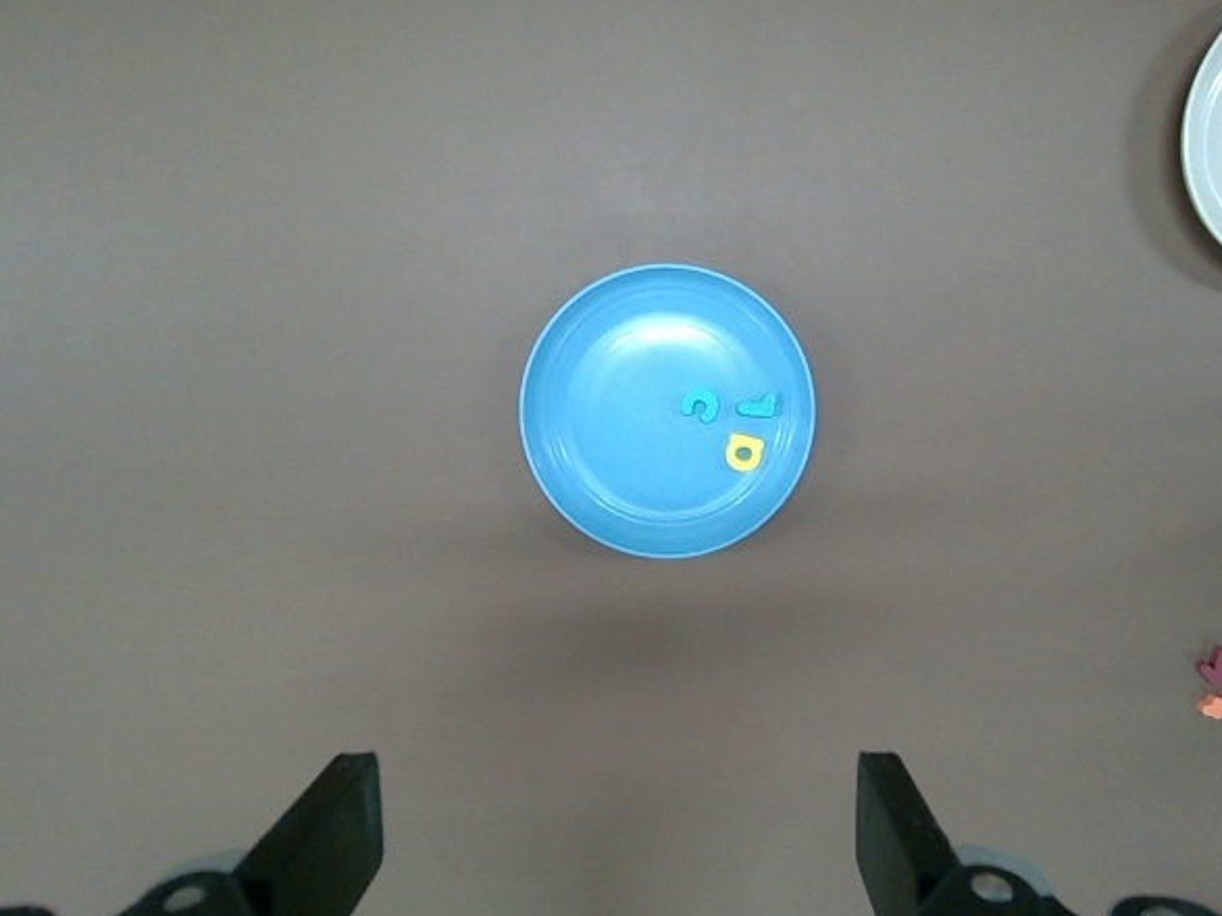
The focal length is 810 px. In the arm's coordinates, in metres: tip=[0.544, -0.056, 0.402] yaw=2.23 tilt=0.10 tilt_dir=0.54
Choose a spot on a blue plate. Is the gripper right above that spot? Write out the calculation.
Blue plate: at (669, 384)
Where the gripper would land: (664, 448)
Error right in the picture ≈ 0.004 m
Error up in the picture ≈ 0.044 m
Picture right, in the arm's axes = (cos(yaw), sin(yaw)) = (cos(2.23), sin(2.23)) = (-0.612, 0.790)
Picture up, in the arm's axes = (-sin(yaw), cos(yaw)) = (-0.790, -0.612)
Move = error right × picture right + error up × picture up = 0.004 × (-0.612, 0.790) + 0.044 × (-0.790, -0.612) = (-0.037, -0.024) m
New position = tip + move = (0.544, -0.056) + (-0.037, -0.024) = (0.507, -0.080) m
Length of the move = √((-0.037)² + (-0.024)²) = 0.044 m
Lined up (within 0.02 m)? 0.044 ≥ 0.02, so no
